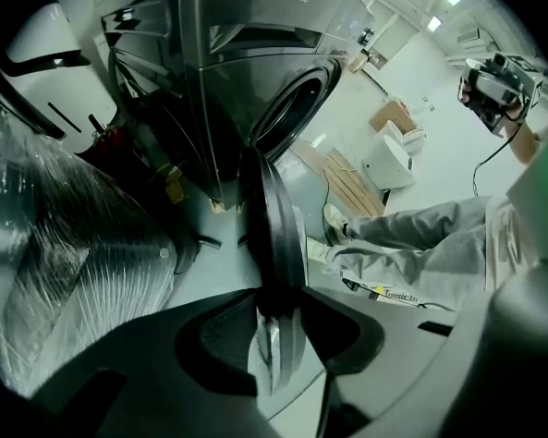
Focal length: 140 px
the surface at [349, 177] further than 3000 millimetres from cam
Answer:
No
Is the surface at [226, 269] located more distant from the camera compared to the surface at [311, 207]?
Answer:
No
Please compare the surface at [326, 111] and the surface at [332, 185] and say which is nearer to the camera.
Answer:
The surface at [332, 185]
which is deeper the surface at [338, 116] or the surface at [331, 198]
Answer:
The surface at [338, 116]
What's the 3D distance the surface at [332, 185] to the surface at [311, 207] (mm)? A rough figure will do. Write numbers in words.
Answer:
Three hundred eighty-four millimetres
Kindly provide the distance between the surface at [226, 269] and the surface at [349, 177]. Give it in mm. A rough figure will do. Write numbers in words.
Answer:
One thousand four hundred fourteen millimetres
